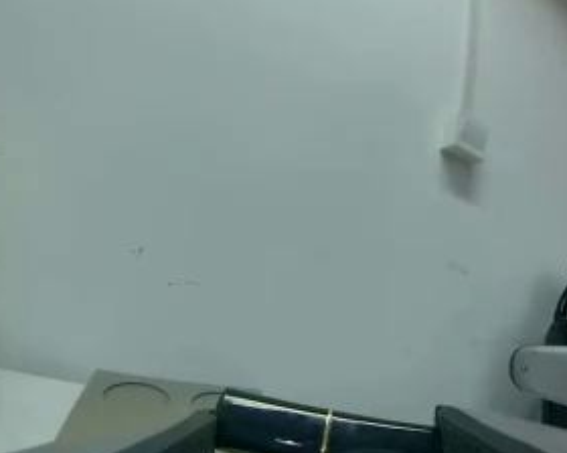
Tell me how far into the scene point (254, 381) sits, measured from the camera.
Looks like 0.465 metres.

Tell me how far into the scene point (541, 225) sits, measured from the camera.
Looks like 0.628 metres.

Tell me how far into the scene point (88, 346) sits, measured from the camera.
Looks like 0.419 metres.

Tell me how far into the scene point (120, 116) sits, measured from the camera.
Looks like 0.455 metres.

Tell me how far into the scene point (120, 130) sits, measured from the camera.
Looks like 0.454 metres.

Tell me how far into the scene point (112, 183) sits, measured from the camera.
Looks like 0.446 metres.

